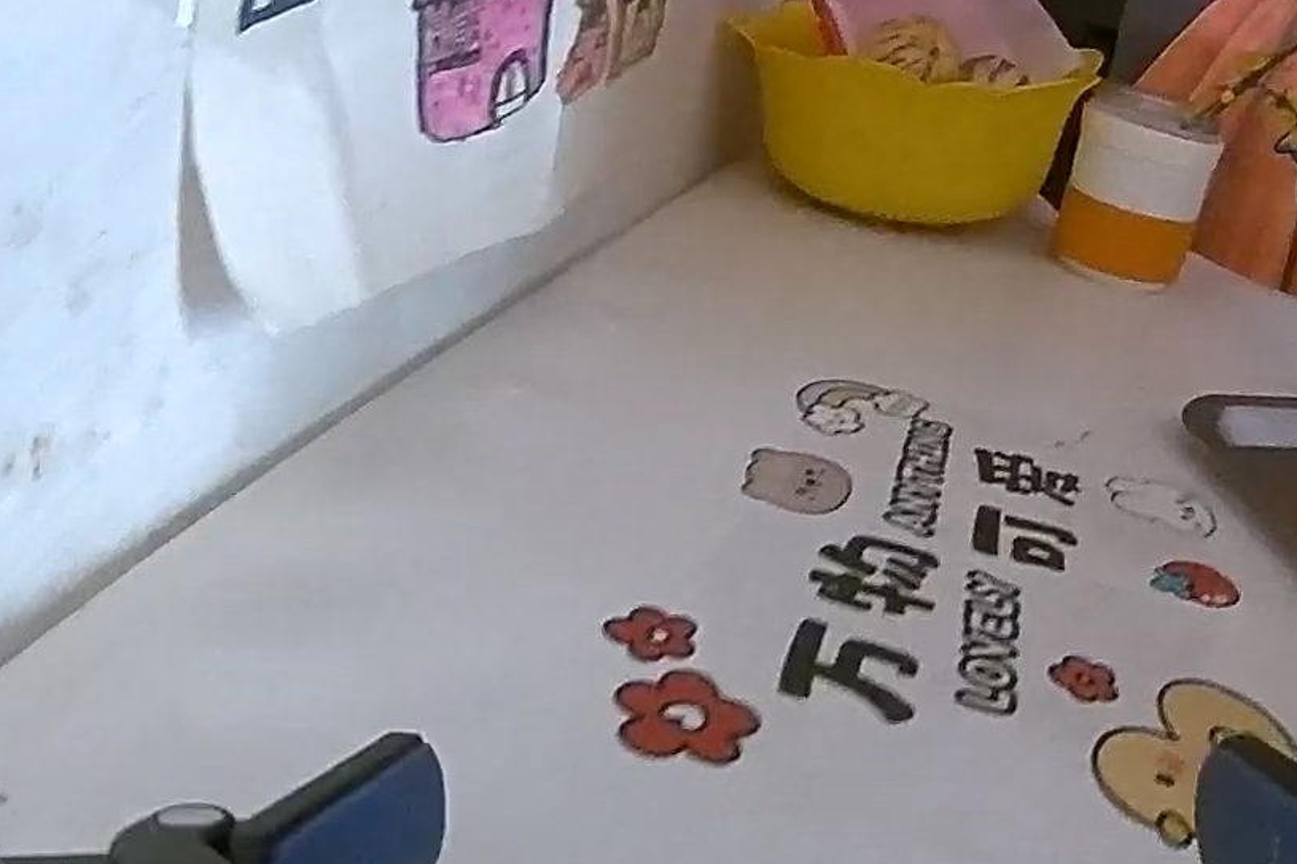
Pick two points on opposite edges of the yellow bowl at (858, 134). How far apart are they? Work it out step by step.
Actual size ≈ 16.6 cm
Edge pixels: (761, 95), (1056, 149)
Apparent size = √((1056 − 761)² + (149 − 95)²) = 300 px
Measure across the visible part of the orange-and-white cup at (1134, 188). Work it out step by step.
Actual size ≈ 7.7 cm
Edge pixels: (1072, 169), (1200, 210)
Apparent size = √((1200 − 1072)² + (210 − 169)²) = 134 px
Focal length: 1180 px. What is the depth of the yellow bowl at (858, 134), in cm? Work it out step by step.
Depth = focal length × actual size ÷ apparent size = 1180 × 16.6 ÷ 300 = 65.3 cm
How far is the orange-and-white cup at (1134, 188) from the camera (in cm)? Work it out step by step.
Depth = focal length × actual size ÷ apparent size = 1180 × 7.7 ÷ 134 = 67.8 cm
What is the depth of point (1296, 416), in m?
0.483
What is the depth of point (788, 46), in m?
0.676
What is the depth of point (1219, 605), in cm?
34.6
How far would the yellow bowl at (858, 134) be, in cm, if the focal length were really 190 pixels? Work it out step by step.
Depth = focal length × actual size ÷ apparent size = 190 × 16.6 ÷ 300 = 10.5 cm
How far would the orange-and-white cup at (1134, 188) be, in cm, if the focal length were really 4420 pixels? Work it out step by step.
Depth = focal length × actual size ÷ apparent size = 4420 × 7.7 ÷ 134 = 254.0 cm
